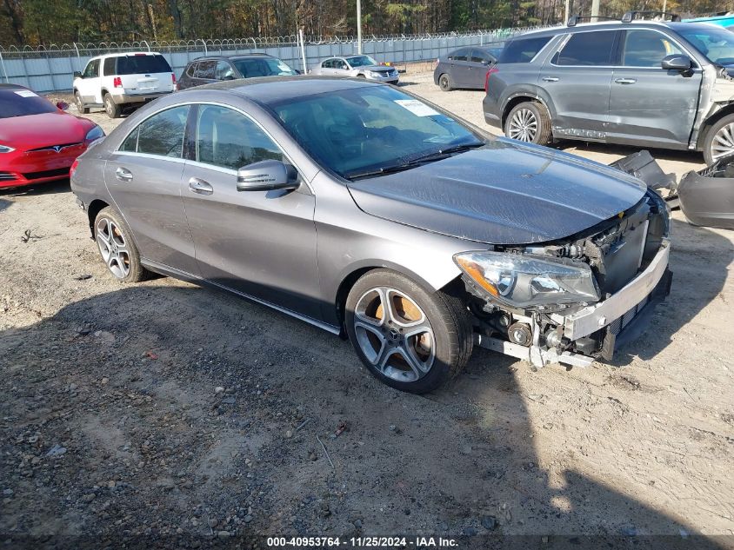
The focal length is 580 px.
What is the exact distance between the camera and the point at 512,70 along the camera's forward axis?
929 cm

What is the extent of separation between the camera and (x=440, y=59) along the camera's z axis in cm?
2188

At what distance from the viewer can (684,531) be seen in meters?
2.45

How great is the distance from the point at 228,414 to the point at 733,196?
4.89 metres

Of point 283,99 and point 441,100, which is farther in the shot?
point 441,100

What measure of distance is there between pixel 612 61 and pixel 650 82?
28.4 inches

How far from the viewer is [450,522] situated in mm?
2567

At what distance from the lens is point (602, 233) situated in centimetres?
314

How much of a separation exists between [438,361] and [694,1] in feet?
229

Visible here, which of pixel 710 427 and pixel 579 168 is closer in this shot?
pixel 710 427

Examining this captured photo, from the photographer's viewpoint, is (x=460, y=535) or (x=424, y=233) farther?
(x=424, y=233)

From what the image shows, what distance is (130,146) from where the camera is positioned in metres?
4.92

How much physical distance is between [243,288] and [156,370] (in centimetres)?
80

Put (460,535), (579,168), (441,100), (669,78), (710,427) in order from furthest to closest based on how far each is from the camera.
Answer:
(441,100)
(669,78)
(579,168)
(710,427)
(460,535)

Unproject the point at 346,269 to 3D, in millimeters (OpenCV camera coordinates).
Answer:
(-121, -31, 3447)

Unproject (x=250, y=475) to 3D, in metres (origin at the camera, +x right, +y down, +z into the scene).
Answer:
(-0.58, 1.00, 2.92)

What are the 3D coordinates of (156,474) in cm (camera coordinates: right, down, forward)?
(-107, 101, 296)

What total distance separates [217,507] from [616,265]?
94.3 inches

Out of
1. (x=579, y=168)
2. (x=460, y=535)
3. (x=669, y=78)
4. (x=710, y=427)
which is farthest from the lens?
(x=669, y=78)

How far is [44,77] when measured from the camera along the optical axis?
26880mm

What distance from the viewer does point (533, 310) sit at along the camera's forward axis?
296 centimetres

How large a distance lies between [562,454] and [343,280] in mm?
1535

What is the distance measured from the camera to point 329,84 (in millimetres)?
4387
